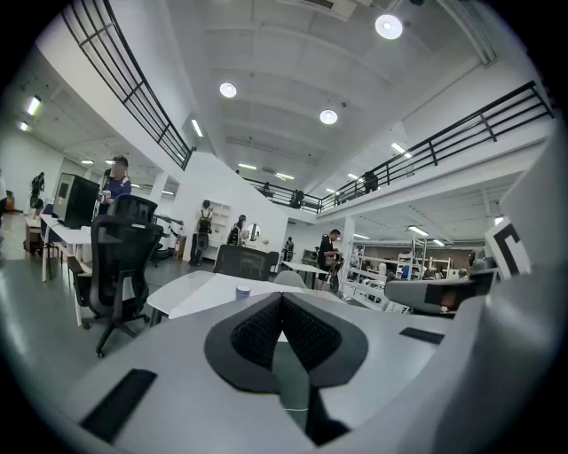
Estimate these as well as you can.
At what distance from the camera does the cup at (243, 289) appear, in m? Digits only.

0.607

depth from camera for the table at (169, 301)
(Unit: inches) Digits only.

16.5

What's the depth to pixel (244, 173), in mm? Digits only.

5865

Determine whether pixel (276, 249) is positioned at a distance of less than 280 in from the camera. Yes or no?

yes

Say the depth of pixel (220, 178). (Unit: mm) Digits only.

3725

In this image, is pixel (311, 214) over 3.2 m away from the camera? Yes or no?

yes

